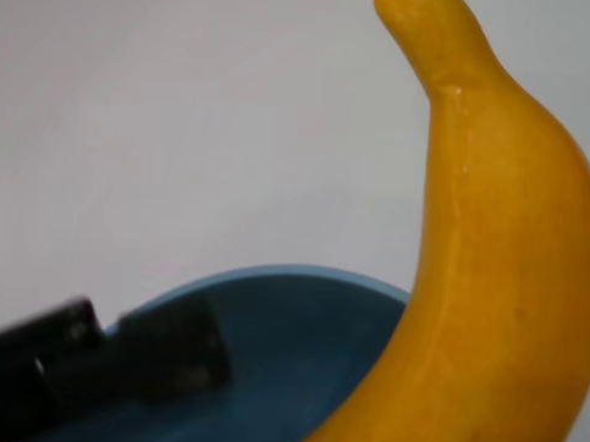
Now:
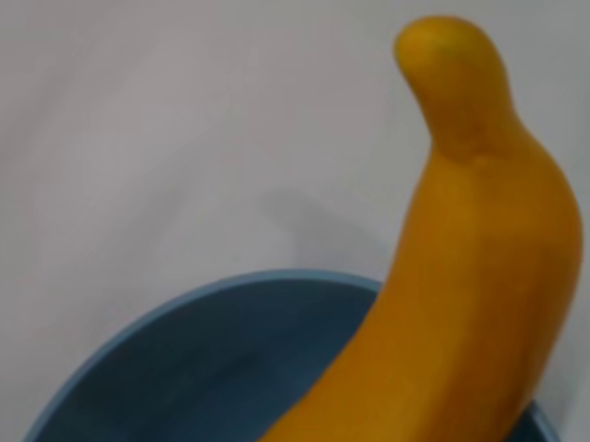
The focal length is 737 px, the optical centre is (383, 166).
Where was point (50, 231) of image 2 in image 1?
out of view
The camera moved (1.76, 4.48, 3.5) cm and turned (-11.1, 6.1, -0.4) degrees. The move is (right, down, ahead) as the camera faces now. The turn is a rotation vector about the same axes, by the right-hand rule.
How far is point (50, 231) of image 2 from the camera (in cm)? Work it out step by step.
In image 1: out of view, so can't triangulate
Depth ≈ 29.5 cm
